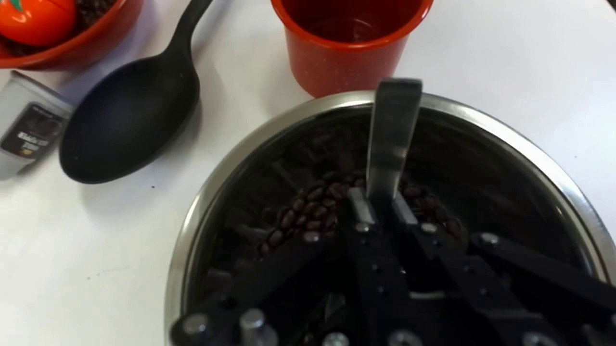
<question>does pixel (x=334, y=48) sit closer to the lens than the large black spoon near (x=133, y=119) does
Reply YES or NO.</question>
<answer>YES</answer>
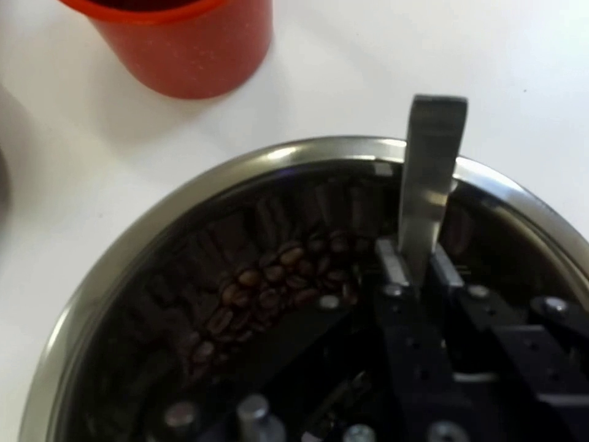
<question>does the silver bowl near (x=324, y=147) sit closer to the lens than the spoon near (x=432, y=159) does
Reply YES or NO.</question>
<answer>NO</answer>
